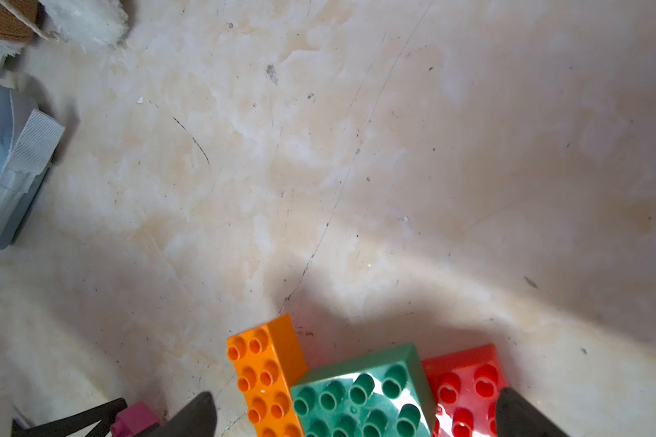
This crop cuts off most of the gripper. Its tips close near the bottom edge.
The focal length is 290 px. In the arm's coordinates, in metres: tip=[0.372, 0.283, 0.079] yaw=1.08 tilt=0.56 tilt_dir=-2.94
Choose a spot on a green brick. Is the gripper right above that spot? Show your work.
Green brick: pixel (363, 400)
Where the gripper would land: (379, 370)
Gap right in the picture ~ -0.007 m
Gap up in the picture ~ -0.013 m
Picture right, in the arm's axes = (cos(yaw), sin(yaw)) = (cos(1.08), sin(1.08)) = (0.471, 0.882)
Picture up, in the arm's axes = (-sin(yaw), cos(yaw)) = (-0.882, 0.471)
Move = gap right * picture right + gap up * picture up = -0.007 * (0.471, 0.882) + (-0.013) * (-0.882, 0.471) = (0.008, -0.012) m
New position = tip + move = (0.372, 0.283) + (0.008, -0.012) = (0.380, 0.271) m
Length of the move = sqrt(0.008**2 + (-0.012)**2) = 0.014 m
Lined up (within 0.02 m)? 0.014 < 0.02, so yes
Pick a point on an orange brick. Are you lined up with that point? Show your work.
Orange brick: pixel (266, 358)
Where the gripper would land: (379, 370)
Gap right in the picture ~ -0.061 m
Gap up in the picture ~ -0.004 m
Picture right, in the arm's axes = (cos(yaw), sin(yaw)) = (cos(1.08), sin(1.08)) = (0.471, 0.882)
Picture up, in the arm's axes = (-sin(yaw), cos(yaw)) = (-0.882, 0.471)
Move = gap right * picture right + gap up * picture up = -0.061 * (0.471, 0.882) + (-0.004) * (-0.882, 0.471) = (-0.025, -0.056) m
New position = tip + move = (0.372, 0.283) + (-0.025, -0.056) = (0.347, 0.227) m
Length of the move = sqrt((-0.025)**2 + (-0.056)**2) = 0.061 m
Lined up (within 0.02 m)? 0.061 >= 0.02, so no
